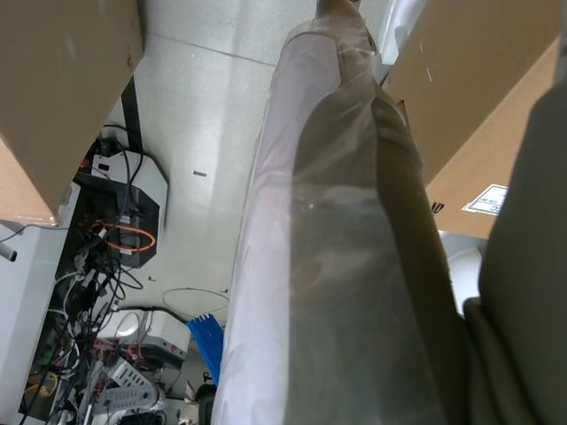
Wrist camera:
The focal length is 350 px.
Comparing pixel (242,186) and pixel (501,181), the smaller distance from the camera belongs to pixel (501,181).
